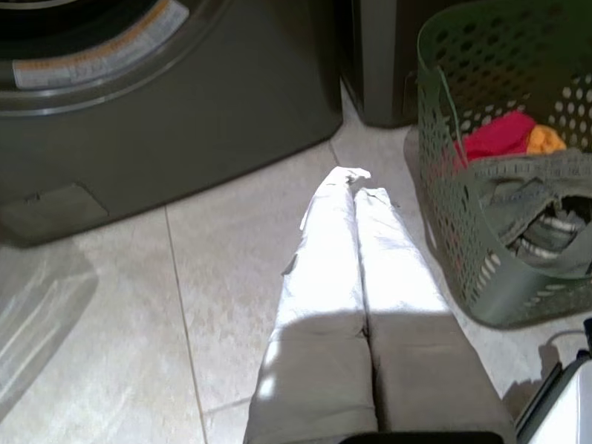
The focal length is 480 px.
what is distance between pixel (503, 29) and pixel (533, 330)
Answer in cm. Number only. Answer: 43.8
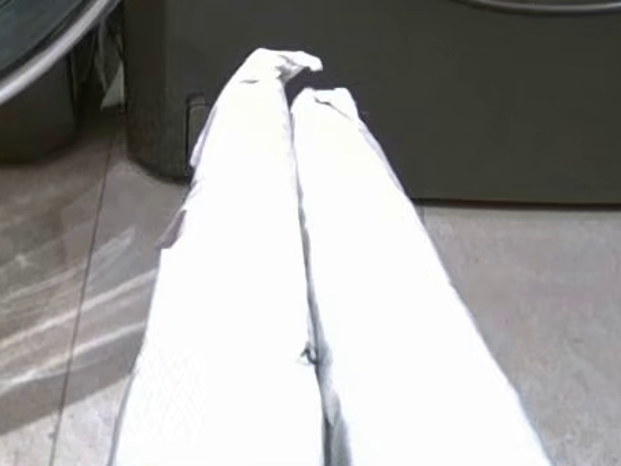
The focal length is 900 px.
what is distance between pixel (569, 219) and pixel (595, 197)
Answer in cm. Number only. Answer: 3.7
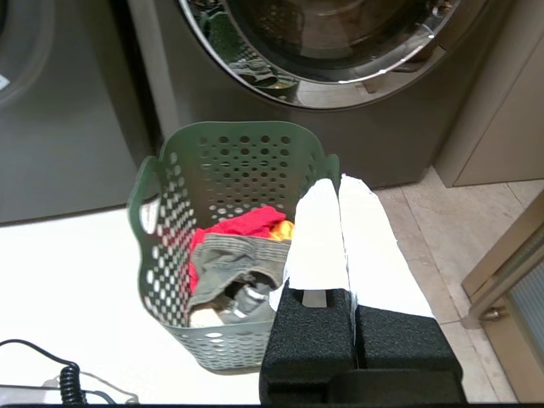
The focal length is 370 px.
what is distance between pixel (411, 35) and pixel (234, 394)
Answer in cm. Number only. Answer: 73.0
